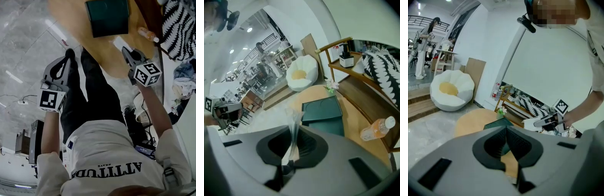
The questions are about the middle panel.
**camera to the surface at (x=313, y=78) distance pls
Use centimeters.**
~106.4cm.

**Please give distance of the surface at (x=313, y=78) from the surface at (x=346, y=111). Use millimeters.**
~856mm.

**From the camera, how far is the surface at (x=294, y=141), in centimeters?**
~8.9cm.

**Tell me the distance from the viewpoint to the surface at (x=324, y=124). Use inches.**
~13.0in.

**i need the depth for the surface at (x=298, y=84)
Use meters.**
~1.184m.

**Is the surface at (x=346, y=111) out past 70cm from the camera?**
No.

